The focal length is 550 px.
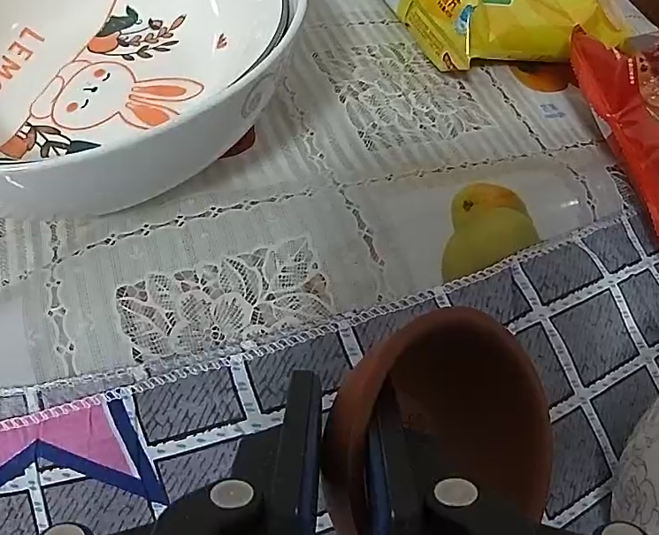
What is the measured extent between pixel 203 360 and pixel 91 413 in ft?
0.15

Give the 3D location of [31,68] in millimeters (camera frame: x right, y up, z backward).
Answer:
(-155, 102, -238)

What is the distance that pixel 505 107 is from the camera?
287 millimetres

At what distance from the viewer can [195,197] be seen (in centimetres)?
22.3

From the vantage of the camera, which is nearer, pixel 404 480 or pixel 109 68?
pixel 404 480

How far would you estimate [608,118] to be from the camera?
0.801ft

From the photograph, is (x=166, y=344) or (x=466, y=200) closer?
(x=166, y=344)

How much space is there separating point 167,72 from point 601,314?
234 millimetres

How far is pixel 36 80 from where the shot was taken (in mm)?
235

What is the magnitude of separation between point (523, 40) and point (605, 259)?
134 mm

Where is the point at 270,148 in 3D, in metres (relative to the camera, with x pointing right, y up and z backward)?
(-0.028, 0.056, -0.249)

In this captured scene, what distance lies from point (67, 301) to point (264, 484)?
141 millimetres

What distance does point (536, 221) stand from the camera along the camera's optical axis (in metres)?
0.24

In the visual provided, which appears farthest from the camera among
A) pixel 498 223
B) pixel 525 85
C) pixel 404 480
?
pixel 525 85

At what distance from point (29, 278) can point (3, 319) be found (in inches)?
0.83

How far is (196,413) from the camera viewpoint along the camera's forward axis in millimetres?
180

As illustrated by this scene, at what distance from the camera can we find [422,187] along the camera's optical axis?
24.0 centimetres

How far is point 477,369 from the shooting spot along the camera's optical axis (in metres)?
0.13

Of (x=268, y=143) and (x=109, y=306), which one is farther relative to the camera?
(x=268, y=143)

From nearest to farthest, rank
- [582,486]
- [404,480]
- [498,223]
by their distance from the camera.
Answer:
1. [404,480]
2. [582,486]
3. [498,223]

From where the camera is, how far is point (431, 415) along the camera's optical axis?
0.454 feet

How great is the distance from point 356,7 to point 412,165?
13.5 centimetres

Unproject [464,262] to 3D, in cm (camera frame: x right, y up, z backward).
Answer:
(5.7, 0.2, -22.5)
